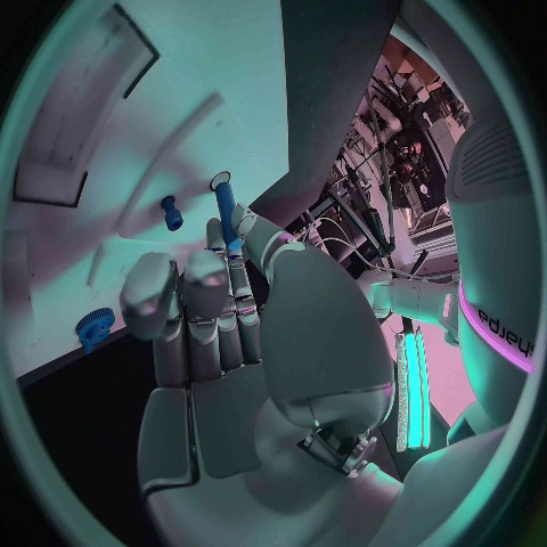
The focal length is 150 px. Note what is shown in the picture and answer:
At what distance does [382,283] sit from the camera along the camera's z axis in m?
0.377

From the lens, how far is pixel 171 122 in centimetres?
6.0

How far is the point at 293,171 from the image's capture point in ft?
0.794

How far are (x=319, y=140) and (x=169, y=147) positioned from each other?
219mm

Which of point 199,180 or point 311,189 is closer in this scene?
point 199,180

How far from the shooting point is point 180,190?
4.17 inches

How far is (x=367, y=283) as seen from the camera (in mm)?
400

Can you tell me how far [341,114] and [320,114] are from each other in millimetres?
53

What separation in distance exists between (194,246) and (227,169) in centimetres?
11.7

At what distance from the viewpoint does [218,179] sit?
129 mm

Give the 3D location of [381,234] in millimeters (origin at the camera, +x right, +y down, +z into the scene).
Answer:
(503, -141, 578)

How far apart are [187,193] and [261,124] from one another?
80 mm

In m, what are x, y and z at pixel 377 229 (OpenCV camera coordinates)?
(0.485, -0.157, 0.580)

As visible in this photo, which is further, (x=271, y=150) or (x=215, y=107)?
(x=271, y=150)

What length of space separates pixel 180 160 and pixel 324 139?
0.222 metres

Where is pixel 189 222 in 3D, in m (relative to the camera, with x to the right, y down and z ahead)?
(-0.088, -0.044, 0.152)

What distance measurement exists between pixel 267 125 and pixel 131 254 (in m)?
0.162

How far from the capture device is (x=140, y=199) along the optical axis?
0.082 m

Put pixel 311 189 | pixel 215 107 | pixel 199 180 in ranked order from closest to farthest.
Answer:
pixel 215 107 < pixel 199 180 < pixel 311 189

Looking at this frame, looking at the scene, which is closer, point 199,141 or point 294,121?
point 199,141

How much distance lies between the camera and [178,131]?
0.221 ft

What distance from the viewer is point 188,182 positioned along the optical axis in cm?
10.6

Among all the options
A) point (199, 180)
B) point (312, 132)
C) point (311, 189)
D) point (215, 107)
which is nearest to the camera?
point (215, 107)
